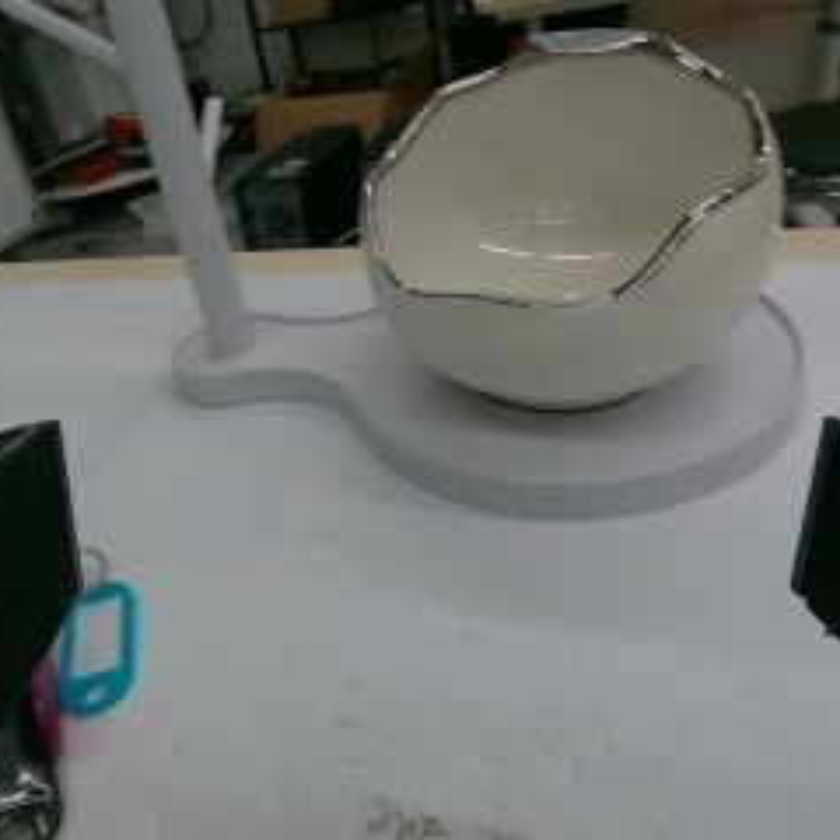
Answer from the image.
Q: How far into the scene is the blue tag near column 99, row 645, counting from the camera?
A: 22.9 centimetres.
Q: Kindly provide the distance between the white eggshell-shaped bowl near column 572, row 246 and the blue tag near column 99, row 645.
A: 22.0 centimetres.
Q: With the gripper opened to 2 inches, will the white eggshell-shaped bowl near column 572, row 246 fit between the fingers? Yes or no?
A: No.
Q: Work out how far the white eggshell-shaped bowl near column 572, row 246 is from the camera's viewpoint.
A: 29.4 centimetres.
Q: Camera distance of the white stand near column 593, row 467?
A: 23.7 centimetres.
